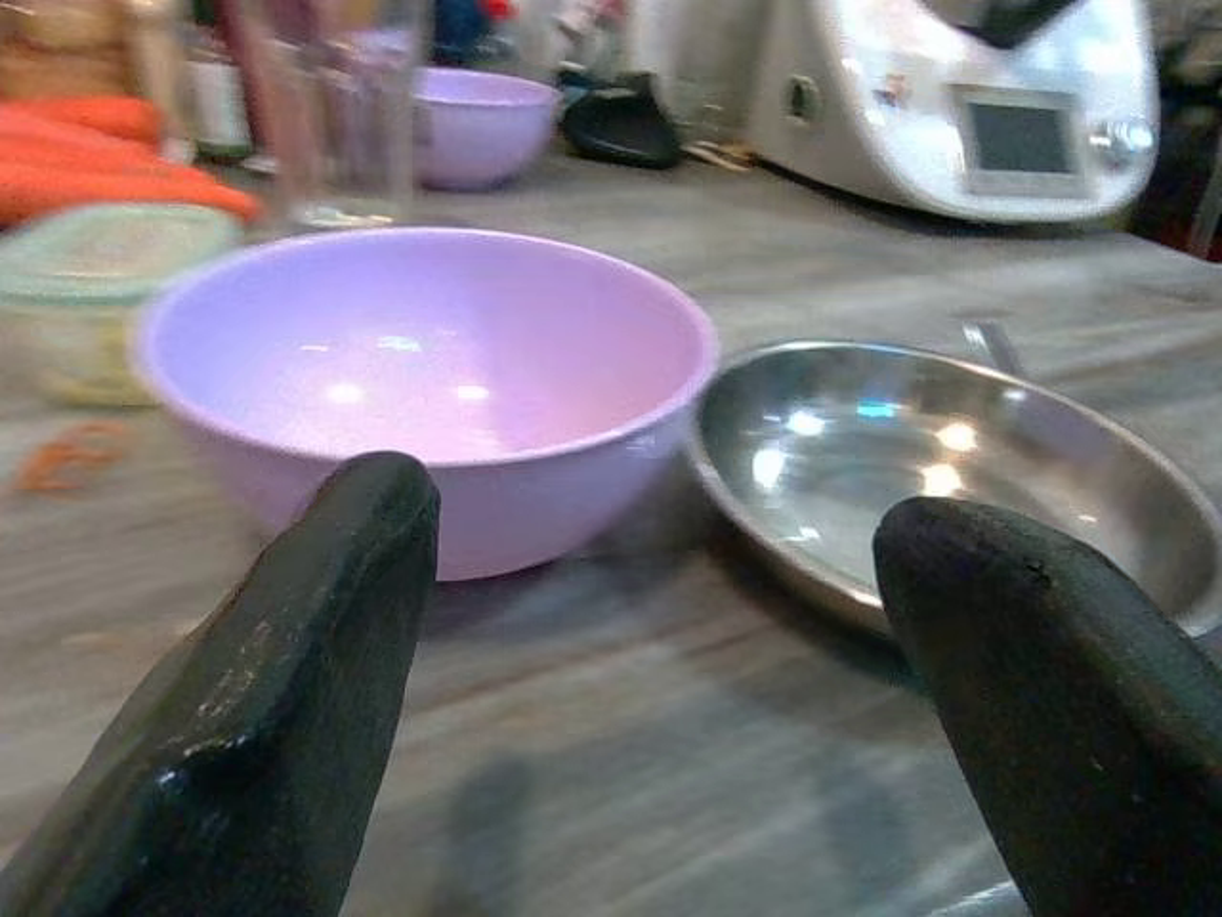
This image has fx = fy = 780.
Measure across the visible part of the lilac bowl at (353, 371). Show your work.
Real size ~ 12.8 cm
Endpoints: (142, 315), (670, 456)
Apparent size = sqrt((670 - 142)**2 + (456 - 315)**2) = 547 px
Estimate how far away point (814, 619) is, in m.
0.206
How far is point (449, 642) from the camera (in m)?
0.187
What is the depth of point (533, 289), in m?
0.252
